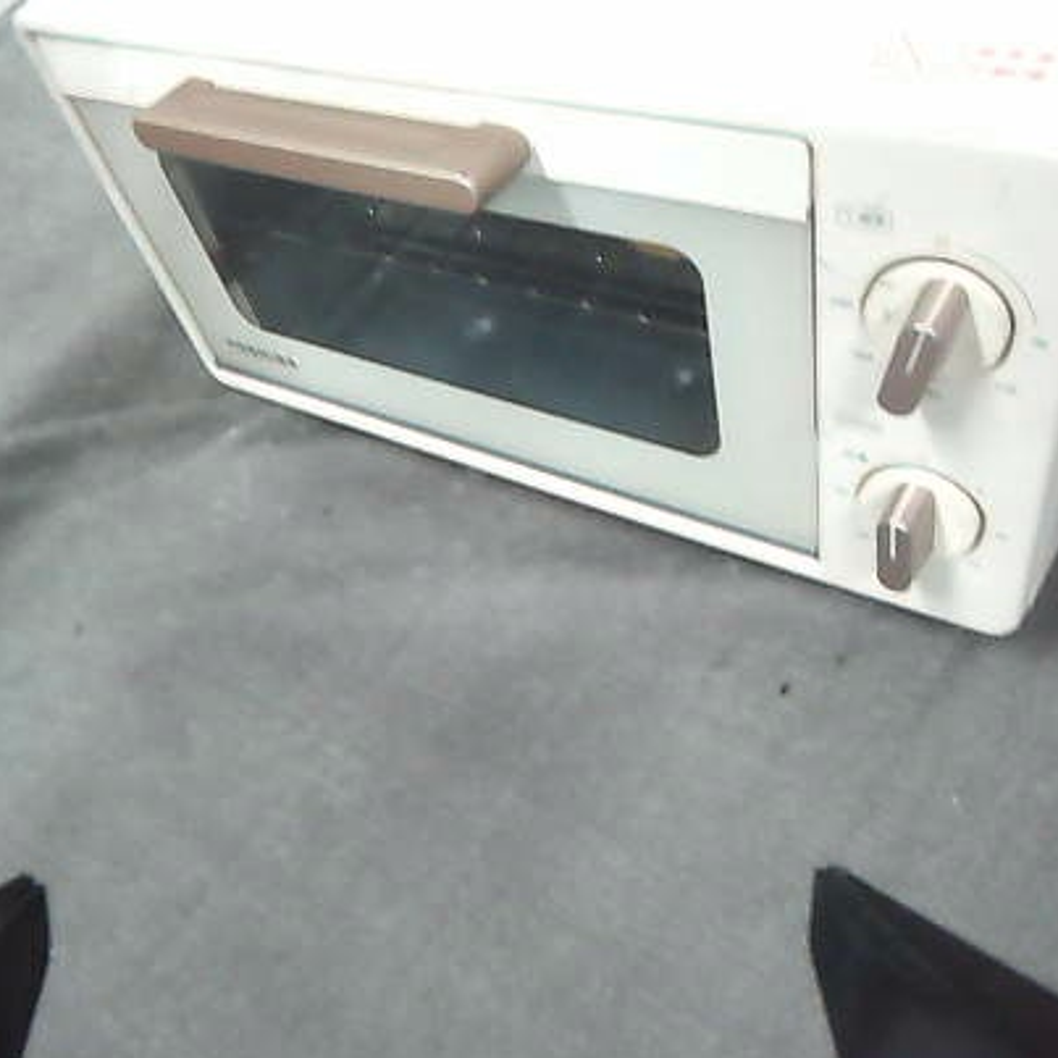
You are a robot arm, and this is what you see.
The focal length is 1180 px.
The physical width of the handle at (374, 156) comes out to 2.4 cm.
